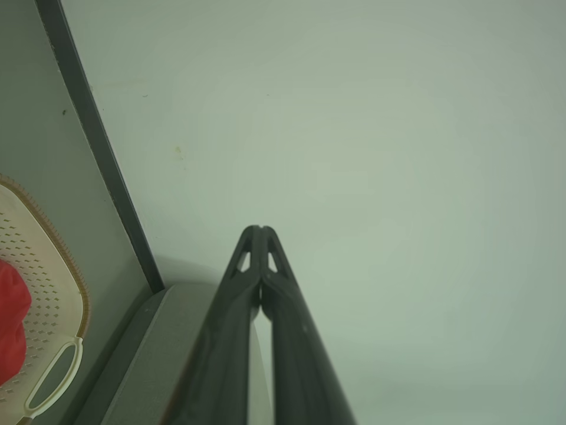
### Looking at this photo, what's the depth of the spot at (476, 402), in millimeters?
The spot at (476, 402) sits about 857 millimeters away.

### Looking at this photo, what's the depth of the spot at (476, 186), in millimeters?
The spot at (476, 186) sits about 590 millimeters away.

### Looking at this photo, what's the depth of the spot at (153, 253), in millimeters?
The spot at (153, 253) sits about 717 millimeters away.

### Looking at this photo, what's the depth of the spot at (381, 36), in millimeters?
The spot at (381, 36) sits about 496 millimeters away.

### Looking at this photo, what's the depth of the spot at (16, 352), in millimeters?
The spot at (16, 352) sits about 330 millimeters away.

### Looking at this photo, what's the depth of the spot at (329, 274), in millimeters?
The spot at (329, 274) sits about 686 millimeters away.

